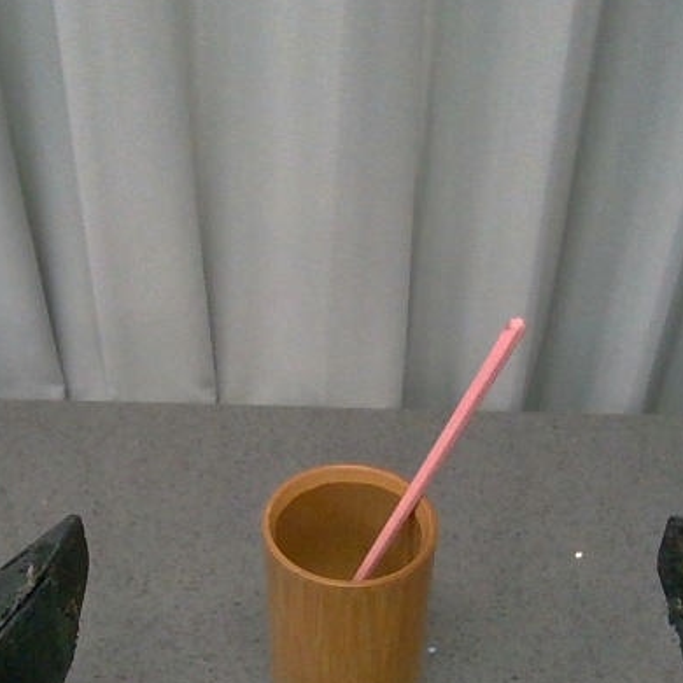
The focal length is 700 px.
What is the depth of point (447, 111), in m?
0.536
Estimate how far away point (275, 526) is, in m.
0.330
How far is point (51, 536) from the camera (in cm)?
9.3
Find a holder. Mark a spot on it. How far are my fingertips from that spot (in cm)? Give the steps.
Where the fingertips would meet: at (357, 535), depth ≈ 10.0 cm
Holder: at (349, 622), depth ≈ 30.0 cm
Ahead = object depth − fingertip depth = 30.0 − 10.0 = 20.0 cm
Right of the fingertips ≈ 1.2 cm
Down from the fingertips ≈ 8.3 cm
Distance = √(ahead² + right² + down²) = √(20.0² + 1.2² + 8.3²) = 21.7 cm
